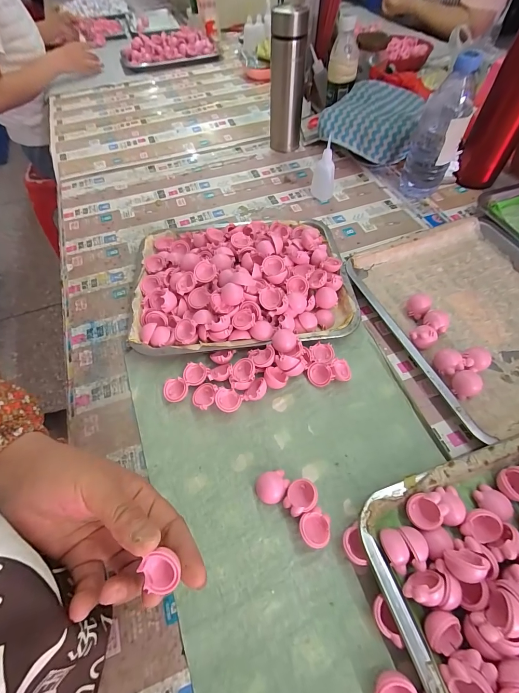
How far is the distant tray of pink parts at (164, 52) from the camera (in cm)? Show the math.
Opposite edges: (120, 57), (215, 43)
Actual size ≈ 31.9 cm
Apparent size = sqrt((215 - 120)^2 + (57 - 43)^2) = 96 px
Focal length ≈ 320 px
Distance from the camera = focal length * actual size / apparent size = 320 * 31.9 / 96 = 106.3 cm
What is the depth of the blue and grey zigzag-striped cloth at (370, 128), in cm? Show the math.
Opposite edges: (319, 115), (408, 148)
Actual size ≈ 18.7 cm
Apparent size = sqrt((408 - 319)^2 + (148 - 115)^2) = 95 px
Distance from the camera = focal length * actual size / apparent size = 320 * 18.7 / 95 = 63.0 cm
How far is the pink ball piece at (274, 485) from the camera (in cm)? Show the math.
Opposite edges: (272, 471), (272, 505)
Actual size ≈ 3.4 cm
Apparent size = 505 - 471 = 34 px
Distance from the camera = focal length * actual size / apparent size = 320 * 3.4 / 34 = 32.0 cm
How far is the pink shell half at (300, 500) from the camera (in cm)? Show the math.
Opposite edges: (299, 478), (299, 517)
Actual size ≈ 3.7 cm
Apparent size = 517 - 478 = 39 px
Distance from the camera = focal length * actual size / apparent size = 320 * 3.7 / 39 = 30.4 cm
